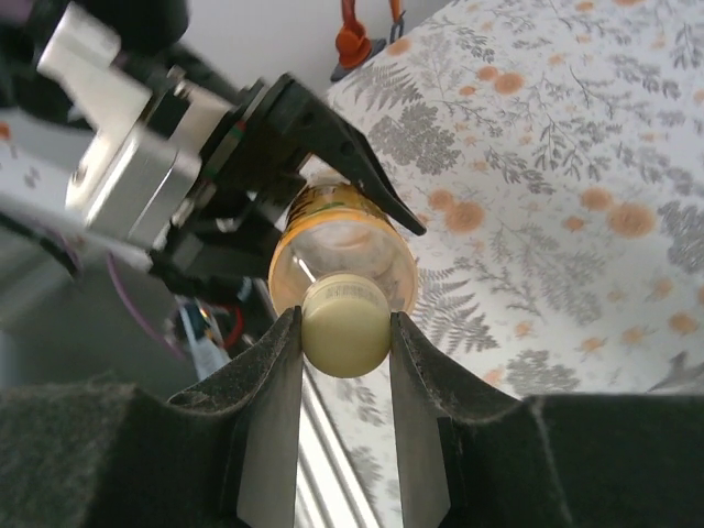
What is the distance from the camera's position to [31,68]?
18.9cm

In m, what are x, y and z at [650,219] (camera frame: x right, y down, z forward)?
(0.304, -0.044, 0.440)

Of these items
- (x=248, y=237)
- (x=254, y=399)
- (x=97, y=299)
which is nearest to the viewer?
(x=254, y=399)

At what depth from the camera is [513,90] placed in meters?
0.586

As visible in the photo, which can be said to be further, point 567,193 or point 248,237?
point 567,193

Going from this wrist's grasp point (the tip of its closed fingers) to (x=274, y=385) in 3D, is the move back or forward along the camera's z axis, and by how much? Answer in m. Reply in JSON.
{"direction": "back", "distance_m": 0.059}

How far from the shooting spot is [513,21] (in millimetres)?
649

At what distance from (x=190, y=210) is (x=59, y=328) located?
651mm

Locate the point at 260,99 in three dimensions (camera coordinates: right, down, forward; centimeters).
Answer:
(-4.2, -7.3, 19.4)

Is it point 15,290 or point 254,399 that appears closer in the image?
point 254,399

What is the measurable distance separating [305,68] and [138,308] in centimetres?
49.3

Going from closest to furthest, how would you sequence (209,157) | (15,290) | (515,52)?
(209,157) < (515,52) < (15,290)

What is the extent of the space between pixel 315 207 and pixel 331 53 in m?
0.680

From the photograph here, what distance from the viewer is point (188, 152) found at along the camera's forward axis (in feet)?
0.495

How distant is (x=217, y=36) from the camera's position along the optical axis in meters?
0.659

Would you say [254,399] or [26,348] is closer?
[254,399]

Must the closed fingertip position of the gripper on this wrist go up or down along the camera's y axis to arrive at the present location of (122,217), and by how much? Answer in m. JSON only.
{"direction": "up", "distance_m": 0.035}

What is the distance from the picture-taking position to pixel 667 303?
0.400 metres

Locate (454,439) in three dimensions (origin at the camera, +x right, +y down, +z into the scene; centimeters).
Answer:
(1.4, 2.5, 6.0)

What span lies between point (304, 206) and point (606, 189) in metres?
0.411

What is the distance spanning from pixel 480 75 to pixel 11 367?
0.870 m

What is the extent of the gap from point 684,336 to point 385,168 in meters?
0.389

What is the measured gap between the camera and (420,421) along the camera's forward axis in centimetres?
8.7

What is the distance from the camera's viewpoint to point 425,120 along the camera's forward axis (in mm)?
620

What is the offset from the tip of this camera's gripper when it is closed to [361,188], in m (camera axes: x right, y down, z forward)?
(0.006, -0.059, 0.083)

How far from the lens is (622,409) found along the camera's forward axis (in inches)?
1.31

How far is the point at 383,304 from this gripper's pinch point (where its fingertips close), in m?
0.015
